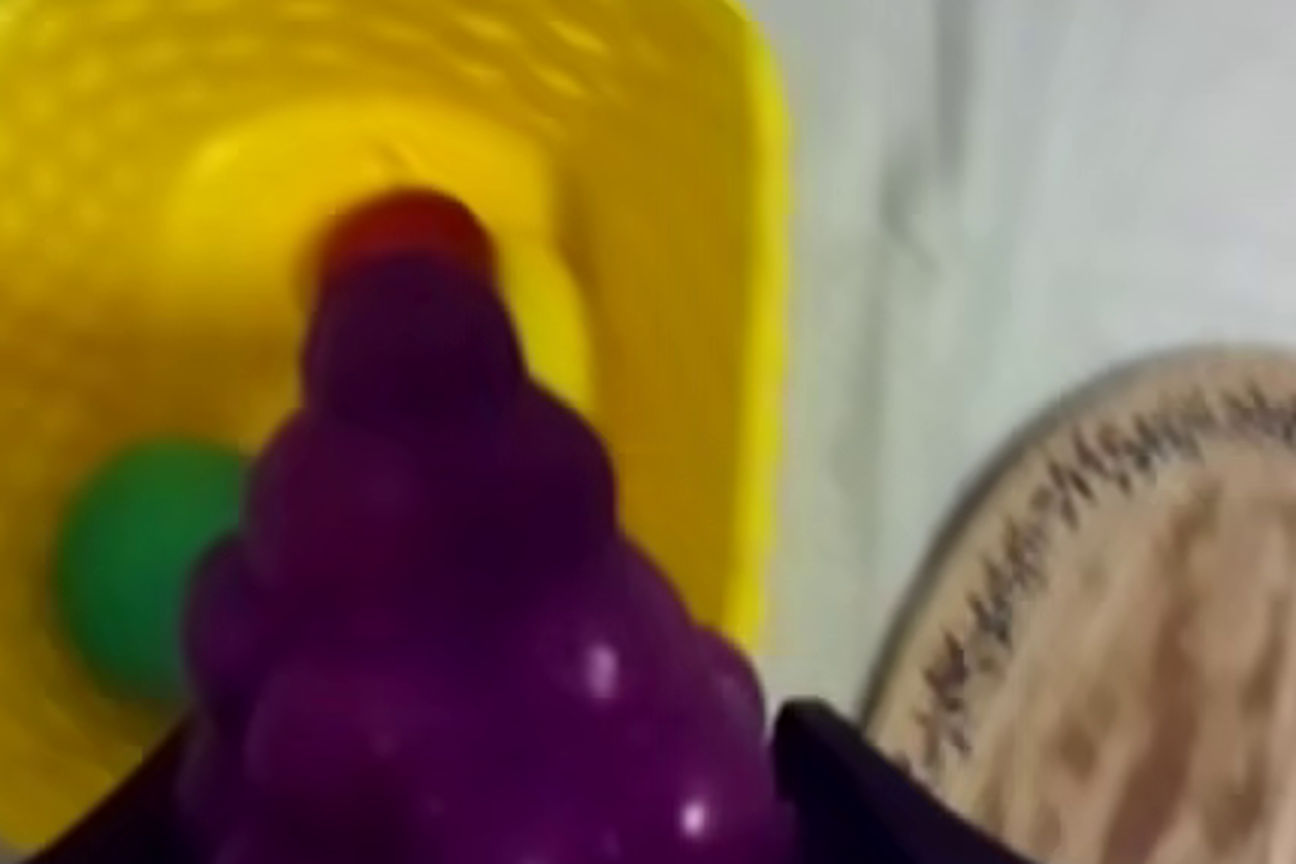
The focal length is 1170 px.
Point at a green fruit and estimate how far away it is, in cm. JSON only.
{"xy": [152, 512], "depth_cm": 28.1}
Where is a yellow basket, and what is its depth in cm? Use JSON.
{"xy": [300, 31], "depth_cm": 32.8}
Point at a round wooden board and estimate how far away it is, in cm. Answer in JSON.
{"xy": [1188, 693], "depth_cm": 33.8}
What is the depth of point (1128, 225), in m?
0.370
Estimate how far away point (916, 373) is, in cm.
36.1
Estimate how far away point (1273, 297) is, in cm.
36.7
